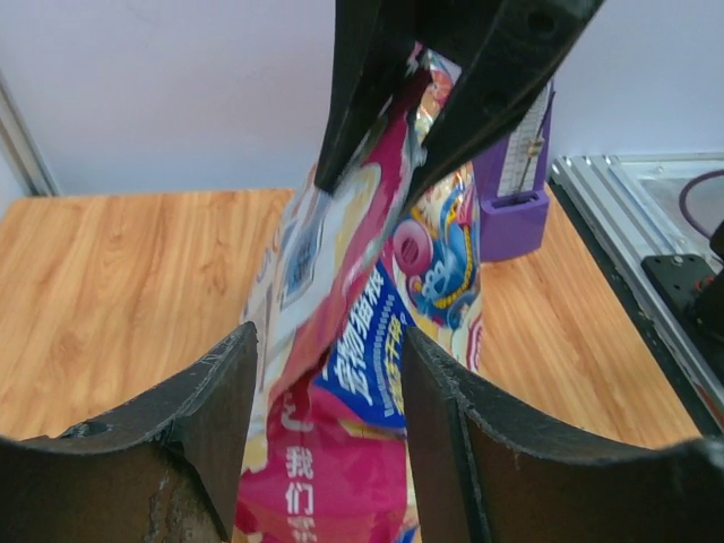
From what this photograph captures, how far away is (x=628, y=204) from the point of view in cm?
65.5

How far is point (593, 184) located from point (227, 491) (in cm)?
69.4

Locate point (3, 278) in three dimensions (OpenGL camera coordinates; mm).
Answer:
(-392, -8, -509)

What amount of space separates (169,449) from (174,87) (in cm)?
60.6

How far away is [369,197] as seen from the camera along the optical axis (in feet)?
0.585

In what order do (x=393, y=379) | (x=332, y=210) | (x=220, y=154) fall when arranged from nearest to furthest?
(x=332, y=210)
(x=393, y=379)
(x=220, y=154)

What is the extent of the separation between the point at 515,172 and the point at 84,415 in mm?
472

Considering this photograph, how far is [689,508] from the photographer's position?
1.44 inches

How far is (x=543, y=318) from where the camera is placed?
51.0 centimetres

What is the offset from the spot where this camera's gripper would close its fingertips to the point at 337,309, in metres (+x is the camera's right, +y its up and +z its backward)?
(0.002, 0.006, -0.013)

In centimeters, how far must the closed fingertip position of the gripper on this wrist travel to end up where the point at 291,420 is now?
6.7

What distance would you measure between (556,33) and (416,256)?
17.3cm

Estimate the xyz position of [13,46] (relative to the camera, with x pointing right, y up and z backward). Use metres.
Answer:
(-0.393, 0.253, -0.524)

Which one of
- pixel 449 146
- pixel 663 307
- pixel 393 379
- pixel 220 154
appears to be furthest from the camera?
pixel 220 154

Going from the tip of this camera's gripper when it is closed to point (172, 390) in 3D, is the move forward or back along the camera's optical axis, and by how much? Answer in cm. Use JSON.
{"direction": "back", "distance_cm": 5.9}

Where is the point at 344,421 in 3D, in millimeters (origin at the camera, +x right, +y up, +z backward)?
(-8, -62, -201)

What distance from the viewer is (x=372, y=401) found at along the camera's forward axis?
21.1 centimetres

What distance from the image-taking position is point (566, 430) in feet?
0.250

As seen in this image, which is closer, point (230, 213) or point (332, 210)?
point (332, 210)

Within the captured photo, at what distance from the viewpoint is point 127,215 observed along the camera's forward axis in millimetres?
592

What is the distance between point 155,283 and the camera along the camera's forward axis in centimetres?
51.6

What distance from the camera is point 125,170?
647mm

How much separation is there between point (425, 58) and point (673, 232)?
545 millimetres

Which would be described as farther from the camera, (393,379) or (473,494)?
(393,379)

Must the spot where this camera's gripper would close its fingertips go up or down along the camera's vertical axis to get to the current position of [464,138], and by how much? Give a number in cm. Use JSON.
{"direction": "up", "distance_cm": 6.5}

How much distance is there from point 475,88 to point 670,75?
2.127 feet

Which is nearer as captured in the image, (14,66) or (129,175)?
(14,66)
